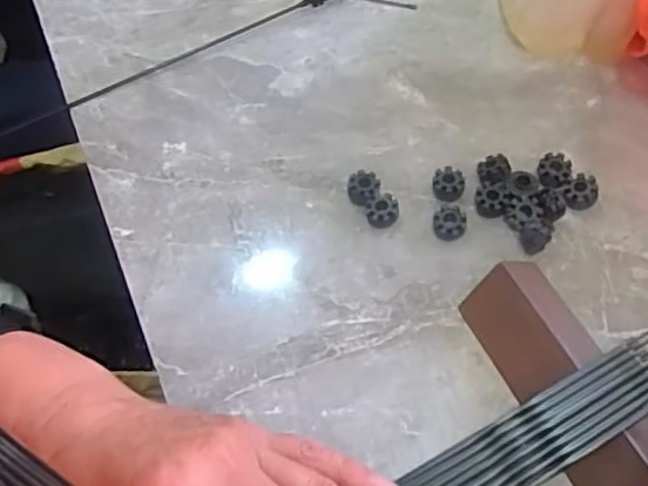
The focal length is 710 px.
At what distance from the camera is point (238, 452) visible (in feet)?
0.991

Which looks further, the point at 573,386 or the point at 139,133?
the point at 139,133

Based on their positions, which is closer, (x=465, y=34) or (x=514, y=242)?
(x=514, y=242)

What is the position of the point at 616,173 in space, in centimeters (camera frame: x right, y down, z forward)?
(17.6, -4.2, 41.3)

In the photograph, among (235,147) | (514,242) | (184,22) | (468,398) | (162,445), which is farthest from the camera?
(184,22)

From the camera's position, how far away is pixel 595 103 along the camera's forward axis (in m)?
0.440

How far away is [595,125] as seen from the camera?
43.2 cm

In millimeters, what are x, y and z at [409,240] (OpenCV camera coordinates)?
(50, -2, 407)

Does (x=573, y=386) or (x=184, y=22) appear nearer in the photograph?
(x=573, y=386)

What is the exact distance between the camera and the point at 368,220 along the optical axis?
16.21 inches

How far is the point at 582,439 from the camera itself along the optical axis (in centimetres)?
31.3

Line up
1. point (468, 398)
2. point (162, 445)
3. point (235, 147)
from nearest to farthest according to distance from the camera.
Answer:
point (162, 445), point (468, 398), point (235, 147)

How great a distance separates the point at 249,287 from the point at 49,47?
263 mm

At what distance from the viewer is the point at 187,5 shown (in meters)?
0.533

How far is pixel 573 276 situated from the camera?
383 mm

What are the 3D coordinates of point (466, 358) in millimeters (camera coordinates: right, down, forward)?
(74, 59, 366)

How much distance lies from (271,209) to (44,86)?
1.296 feet

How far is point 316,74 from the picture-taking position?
48.2cm

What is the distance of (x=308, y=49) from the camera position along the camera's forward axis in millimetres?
496

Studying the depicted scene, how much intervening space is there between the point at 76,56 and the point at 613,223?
384mm

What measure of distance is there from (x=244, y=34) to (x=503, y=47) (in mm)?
184

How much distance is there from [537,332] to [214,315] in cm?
17.2

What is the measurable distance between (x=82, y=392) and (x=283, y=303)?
0.110m
